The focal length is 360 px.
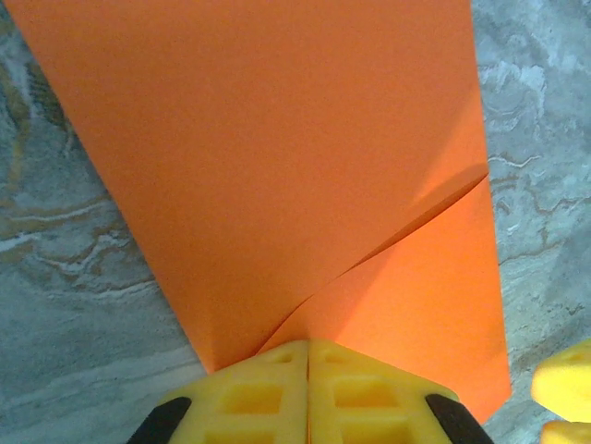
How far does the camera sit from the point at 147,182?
0.219 feet

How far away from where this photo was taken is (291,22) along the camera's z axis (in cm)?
7.3

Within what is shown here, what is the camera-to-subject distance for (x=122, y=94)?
62mm

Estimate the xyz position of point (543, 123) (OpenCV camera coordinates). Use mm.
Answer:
(82, -33, 120)

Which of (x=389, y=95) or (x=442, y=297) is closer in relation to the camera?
(x=389, y=95)

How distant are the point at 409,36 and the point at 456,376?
111 millimetres

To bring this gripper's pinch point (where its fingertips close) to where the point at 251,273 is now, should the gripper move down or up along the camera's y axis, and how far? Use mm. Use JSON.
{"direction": "up", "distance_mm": 24}

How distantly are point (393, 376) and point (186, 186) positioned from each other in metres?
0.054

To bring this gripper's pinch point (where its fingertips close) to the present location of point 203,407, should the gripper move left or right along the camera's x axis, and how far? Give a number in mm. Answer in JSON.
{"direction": "left", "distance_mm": 18}

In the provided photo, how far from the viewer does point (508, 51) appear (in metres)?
0.105

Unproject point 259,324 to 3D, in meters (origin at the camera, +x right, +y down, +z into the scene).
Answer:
(-0.009, 0.024, 0.084)

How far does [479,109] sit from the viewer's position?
10.4 centimetres

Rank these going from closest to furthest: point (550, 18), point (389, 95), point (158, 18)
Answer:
1. point (158, 18)
2. point (389, 95)
3. point (550, 18)

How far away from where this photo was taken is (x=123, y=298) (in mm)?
69

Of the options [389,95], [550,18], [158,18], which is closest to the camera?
[158,18]

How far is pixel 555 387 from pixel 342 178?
119 millimetres

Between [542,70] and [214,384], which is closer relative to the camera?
[214,384]

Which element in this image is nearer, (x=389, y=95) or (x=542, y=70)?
(x=389, y=95)

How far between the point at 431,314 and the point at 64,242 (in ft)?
0.328

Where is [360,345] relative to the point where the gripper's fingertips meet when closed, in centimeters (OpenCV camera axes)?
(1.6, -0.1, 0.9)

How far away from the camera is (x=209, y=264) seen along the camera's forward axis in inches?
2.98

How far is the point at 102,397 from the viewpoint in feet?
0.235

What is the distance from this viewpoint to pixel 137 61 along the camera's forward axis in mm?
62

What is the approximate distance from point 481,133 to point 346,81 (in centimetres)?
5.0

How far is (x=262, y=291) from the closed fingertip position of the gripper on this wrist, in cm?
2.4

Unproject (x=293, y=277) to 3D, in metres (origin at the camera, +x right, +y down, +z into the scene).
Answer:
(-0.002, 0.013, 0.086)

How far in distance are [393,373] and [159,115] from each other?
6.6cm
